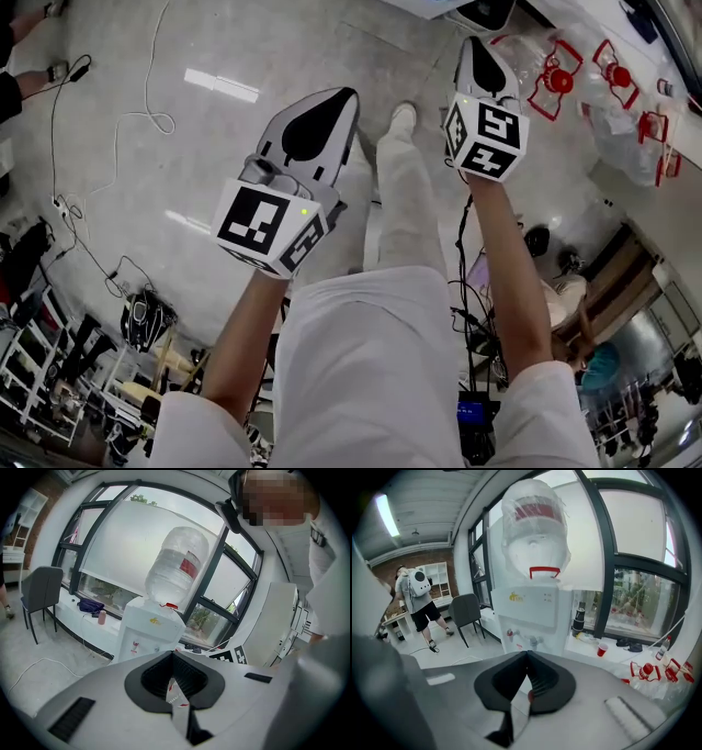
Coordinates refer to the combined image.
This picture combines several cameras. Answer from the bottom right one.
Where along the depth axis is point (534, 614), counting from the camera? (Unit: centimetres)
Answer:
22.2 centimetres
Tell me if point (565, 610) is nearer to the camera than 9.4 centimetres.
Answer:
Nope
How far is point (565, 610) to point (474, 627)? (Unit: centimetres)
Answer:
176.4 centimetres
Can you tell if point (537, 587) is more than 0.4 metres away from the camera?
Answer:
Nope
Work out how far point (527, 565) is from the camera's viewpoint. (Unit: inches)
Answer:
10.0 inches
